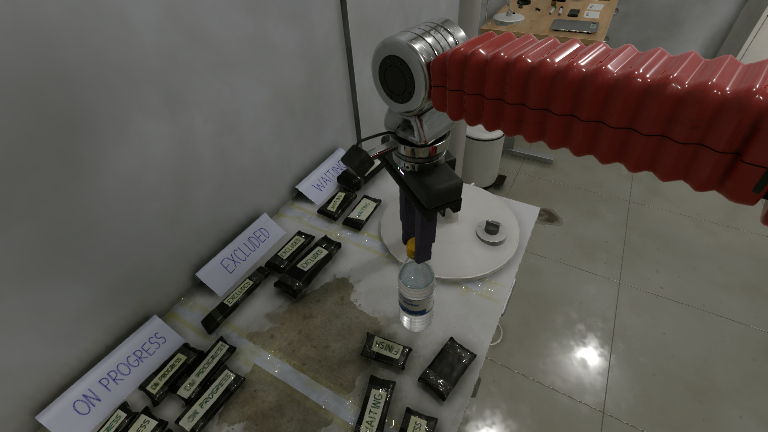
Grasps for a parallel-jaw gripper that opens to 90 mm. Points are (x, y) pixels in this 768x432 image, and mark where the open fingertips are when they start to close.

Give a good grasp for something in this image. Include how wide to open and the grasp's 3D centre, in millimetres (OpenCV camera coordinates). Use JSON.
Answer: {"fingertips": [[372, 367], [389, 337]], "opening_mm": 63, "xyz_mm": [-6, 246, 648]}

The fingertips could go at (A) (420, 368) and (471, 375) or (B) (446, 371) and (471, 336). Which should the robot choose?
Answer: A

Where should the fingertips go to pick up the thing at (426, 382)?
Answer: [[430, 356], [466, 384]]

